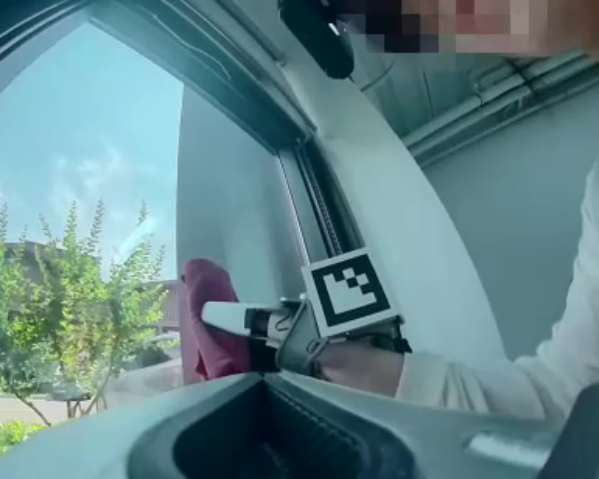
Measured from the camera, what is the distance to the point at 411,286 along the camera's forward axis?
1.759ft

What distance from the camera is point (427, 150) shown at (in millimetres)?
1894

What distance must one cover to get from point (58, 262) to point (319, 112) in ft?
7.83

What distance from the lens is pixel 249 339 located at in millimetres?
228

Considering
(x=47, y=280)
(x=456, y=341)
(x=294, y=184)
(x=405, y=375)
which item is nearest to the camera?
(x=405, y=375)

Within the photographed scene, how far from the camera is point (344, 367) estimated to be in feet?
0.59

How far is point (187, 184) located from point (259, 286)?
0.92 m

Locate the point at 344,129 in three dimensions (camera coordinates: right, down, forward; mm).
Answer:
(158, -367, 763)

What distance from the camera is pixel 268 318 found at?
0.20 metres

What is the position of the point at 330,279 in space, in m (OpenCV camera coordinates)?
(0.026, 0.033, 0.195)

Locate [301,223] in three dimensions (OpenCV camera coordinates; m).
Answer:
(0.005, -0.045, 0.650)

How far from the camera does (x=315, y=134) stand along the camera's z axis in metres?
0.81

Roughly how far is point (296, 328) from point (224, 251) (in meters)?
0.78

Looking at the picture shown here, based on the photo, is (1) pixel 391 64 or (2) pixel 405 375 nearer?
(2) pixel 405 375

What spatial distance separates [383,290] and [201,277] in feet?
0.64

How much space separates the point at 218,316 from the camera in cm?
22.0

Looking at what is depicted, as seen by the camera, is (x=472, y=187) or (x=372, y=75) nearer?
(x=372, y=75)

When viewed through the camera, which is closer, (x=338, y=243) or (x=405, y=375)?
(x=405, y=375)

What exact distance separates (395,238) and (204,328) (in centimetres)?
50.9

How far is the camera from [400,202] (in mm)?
604

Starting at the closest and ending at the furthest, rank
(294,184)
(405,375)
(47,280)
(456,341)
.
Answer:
1. (405,375)
2. (456,341)
3. (294,184)
4. (47,280)

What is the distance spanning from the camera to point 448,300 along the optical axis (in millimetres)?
483

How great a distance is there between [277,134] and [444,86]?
2017 mm
